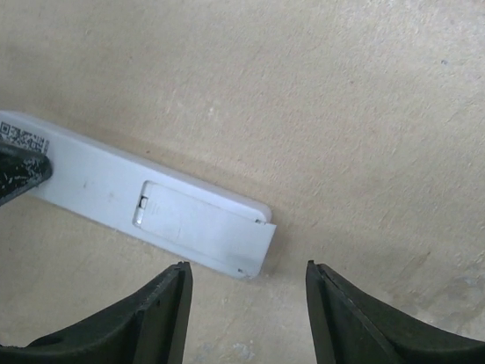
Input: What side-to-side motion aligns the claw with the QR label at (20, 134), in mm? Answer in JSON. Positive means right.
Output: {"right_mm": -112}
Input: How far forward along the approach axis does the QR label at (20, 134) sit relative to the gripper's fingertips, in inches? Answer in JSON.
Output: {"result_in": 2.7}
